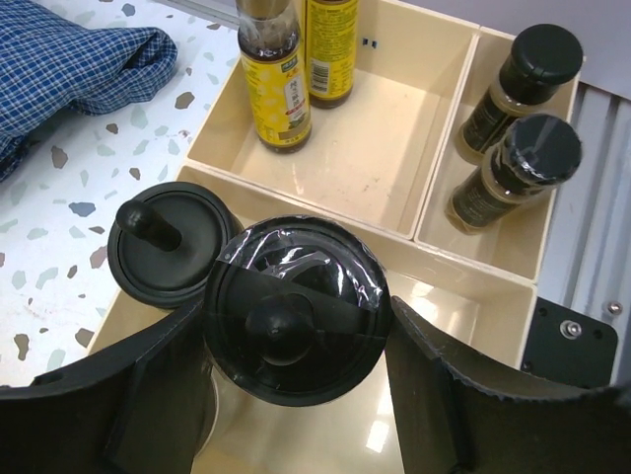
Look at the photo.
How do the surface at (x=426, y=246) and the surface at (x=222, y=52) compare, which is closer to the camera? That's the surface at (x=426, y=246).
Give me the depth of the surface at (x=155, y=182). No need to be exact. I'd say 0.31m.
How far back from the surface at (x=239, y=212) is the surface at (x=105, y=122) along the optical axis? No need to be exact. Just about 0.05m.
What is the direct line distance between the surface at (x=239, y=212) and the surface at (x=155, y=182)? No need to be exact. I'd say 0.09m.
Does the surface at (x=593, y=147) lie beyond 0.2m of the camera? Yes.
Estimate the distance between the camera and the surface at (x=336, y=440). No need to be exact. Roughly 0.26m.
